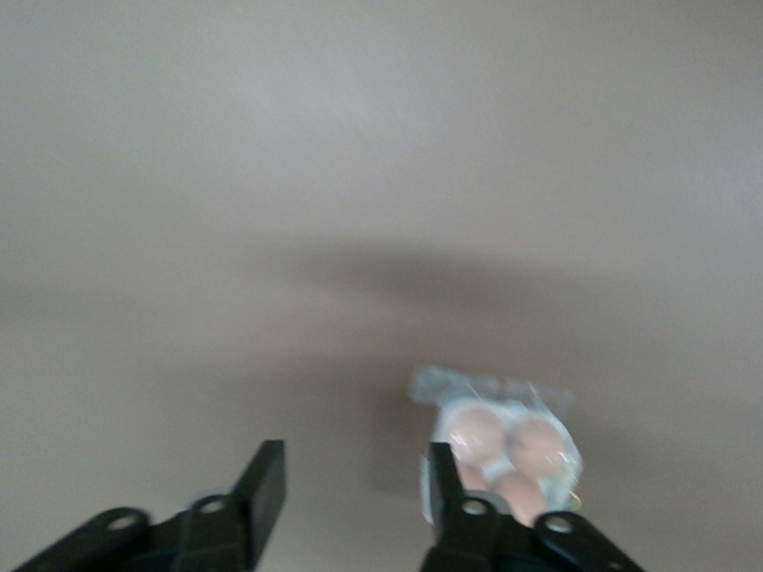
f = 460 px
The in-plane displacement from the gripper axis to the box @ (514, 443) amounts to 4.2 inches to the right and 2.7 inches down.
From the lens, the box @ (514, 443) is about 13.6 inches away.
